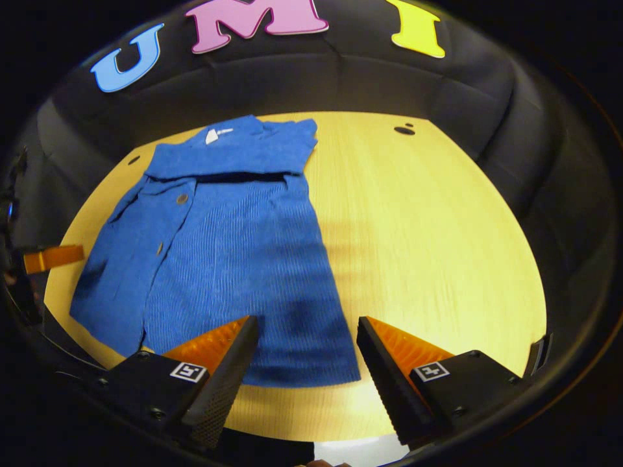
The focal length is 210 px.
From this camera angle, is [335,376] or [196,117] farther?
[196,117]

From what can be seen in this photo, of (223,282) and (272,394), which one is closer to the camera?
(272,394)

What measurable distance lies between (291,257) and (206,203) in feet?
0.540

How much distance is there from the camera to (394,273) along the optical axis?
0.211 meters

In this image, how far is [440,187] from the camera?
29.8 centimetres

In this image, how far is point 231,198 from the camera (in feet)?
0.916

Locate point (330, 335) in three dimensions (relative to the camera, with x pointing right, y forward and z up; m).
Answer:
(0.018, 0.166, -0.103)

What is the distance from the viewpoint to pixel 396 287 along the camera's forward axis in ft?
0.657

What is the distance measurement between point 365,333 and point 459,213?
262 mm

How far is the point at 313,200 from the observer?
0.943ft

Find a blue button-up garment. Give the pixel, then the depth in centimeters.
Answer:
(231, 240), 23.3 centimeters

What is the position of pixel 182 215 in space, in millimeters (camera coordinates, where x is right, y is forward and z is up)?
(-185, 258, 31)

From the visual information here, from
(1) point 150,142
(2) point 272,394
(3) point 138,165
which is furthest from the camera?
(1) point 150,142

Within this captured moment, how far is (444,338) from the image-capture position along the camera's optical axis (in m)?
0.157

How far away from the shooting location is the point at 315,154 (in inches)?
14.54

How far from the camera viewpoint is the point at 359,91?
17.69 inches

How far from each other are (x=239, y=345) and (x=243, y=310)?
0.276 feet

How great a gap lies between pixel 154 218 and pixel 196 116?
19.74 inches

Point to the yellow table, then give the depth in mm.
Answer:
[431,227], 247 mm
